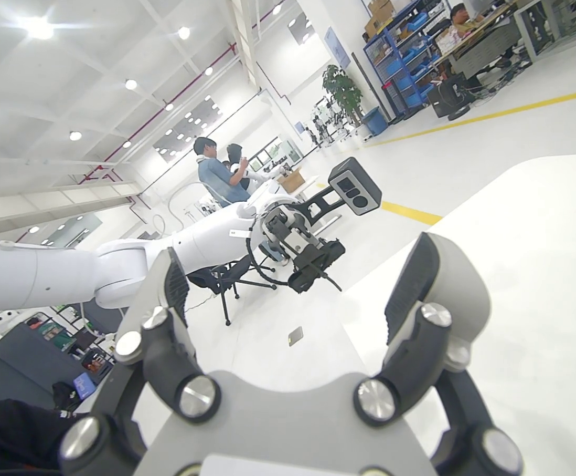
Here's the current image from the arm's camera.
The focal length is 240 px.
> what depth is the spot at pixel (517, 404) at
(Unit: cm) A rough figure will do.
26 centimeters, roughly.
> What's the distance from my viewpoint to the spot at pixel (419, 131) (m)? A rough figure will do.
Somewhere near 3.47 meters.
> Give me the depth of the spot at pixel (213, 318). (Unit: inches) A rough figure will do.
Roughly 117 inches.
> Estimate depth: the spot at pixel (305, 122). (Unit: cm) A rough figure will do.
The spot at pixel (305, 122) sits about 604 centimeters away.
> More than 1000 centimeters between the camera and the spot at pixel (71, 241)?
nope
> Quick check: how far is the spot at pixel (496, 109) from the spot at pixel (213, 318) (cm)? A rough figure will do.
Around 399 centimeters, point to point.
